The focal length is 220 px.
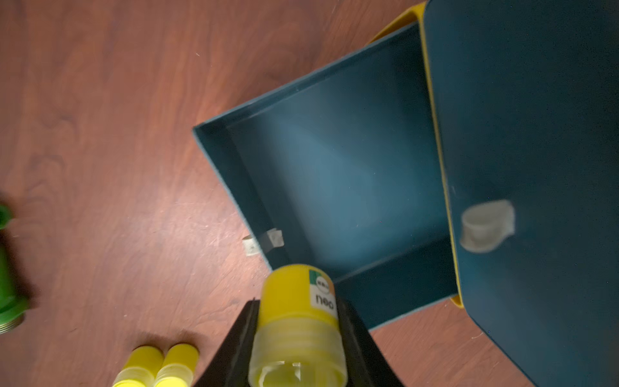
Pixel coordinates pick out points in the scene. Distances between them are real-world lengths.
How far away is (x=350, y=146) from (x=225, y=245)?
0.143 metres

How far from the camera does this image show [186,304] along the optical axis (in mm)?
222

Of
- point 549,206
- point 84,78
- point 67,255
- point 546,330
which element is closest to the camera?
point 549,206

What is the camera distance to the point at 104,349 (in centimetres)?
22.6

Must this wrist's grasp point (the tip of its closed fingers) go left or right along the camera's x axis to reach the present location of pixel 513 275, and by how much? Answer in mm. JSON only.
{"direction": "right", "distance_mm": 102}

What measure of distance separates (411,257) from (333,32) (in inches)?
7.98

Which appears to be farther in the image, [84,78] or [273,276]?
[84,78]

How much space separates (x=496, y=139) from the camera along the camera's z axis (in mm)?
87

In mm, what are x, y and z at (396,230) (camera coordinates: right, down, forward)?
(99, 38, 220)

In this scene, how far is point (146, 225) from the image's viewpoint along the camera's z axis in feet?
0.627

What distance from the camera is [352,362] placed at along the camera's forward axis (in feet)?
0.197

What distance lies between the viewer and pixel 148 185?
0.181 metres

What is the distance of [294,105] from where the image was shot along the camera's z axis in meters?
0.176

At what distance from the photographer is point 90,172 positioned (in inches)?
6.79

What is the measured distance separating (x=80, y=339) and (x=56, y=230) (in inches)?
4.59

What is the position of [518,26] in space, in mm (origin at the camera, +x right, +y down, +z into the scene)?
(71, -49, 70)

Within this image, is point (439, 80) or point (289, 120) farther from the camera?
point (289, 120)

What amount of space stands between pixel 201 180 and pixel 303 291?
0.471 ft

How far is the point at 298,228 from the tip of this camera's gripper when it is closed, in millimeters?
115

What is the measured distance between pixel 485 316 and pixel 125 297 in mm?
296

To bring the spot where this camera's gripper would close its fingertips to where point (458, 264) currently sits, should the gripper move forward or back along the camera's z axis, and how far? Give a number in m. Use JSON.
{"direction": "forward", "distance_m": 0.046}

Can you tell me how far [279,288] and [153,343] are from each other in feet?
0.804

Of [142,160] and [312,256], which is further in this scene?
[312,256]

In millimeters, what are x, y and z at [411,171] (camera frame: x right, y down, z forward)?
(106, -17, 204)

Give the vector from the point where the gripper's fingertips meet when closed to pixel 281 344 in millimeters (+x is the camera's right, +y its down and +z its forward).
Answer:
(-6, -9, -32)

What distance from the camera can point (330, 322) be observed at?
0.231ft

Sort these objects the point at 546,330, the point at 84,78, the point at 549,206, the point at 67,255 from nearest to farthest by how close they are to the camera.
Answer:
the point at 549,206 → the point at 546,330 → the point at 84,78 → the point at 67,255
